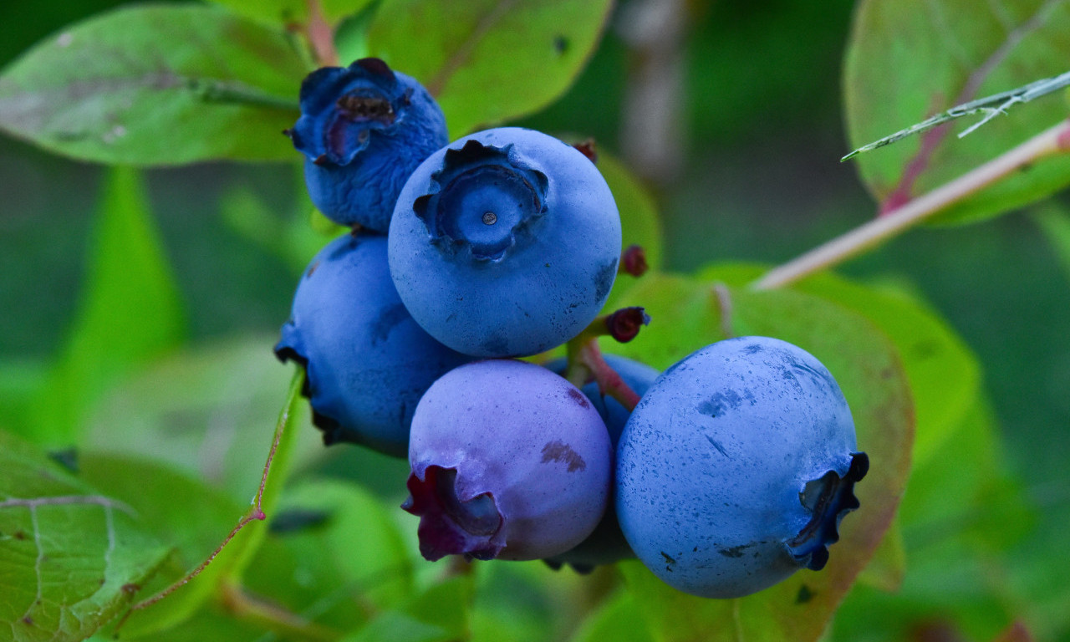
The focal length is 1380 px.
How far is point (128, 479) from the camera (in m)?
0.121
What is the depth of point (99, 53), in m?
0.117
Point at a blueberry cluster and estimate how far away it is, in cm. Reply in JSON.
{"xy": [523, 423], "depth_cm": 8.2}
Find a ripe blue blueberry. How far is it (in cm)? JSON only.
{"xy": [736, 468], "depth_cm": 8.0}
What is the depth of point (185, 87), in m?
0.117
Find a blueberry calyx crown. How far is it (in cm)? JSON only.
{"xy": [481, 201], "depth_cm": 8.2}
